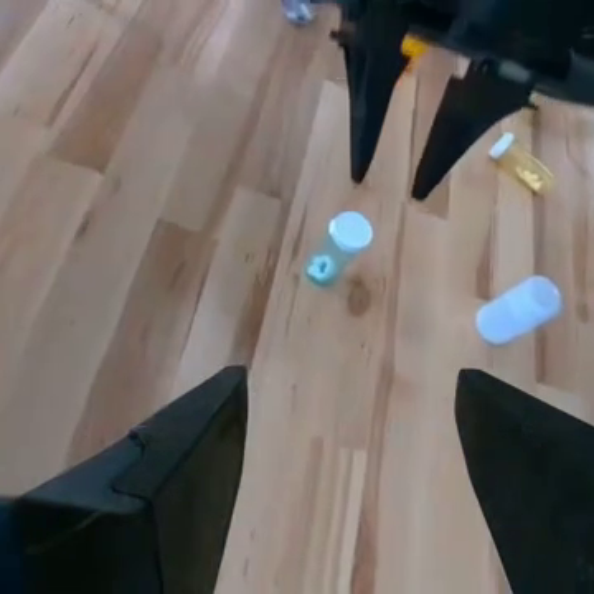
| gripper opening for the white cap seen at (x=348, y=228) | 3 cm |
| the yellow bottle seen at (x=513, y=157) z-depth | 51 cm |
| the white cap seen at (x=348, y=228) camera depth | 34 cm |
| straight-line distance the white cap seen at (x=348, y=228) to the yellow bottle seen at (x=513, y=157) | 26 cm |
